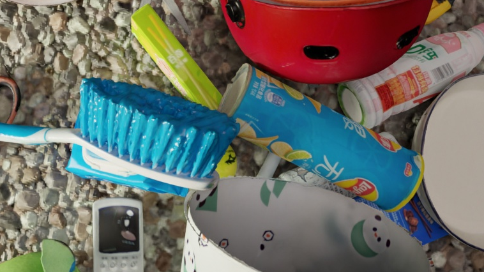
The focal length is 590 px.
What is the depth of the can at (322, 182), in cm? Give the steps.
Opposite edges: (278, 179), (390, 133)
True span parallel to the image plane ≈ 14.0 cm
Apparent span = √((390 − 278)² + (179 − 133)²) = 121 px
Distance from the camera = focal length × true span ÷ apparent span = 590 × 14.0 ÷ 121 = 68.3 cm
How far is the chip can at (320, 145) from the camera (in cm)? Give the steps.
Opposite edges: (225, 91), (415, 191)
True span parallel to the image plane ≈ 22.0 cm
Apparent span = √((415 − 225)² + (191 − 91)²) = 215 px
Distance from the camera = focal length × true span ÷ apparent span = 590 × 22.0 ÷ 215 = 60.4 cm
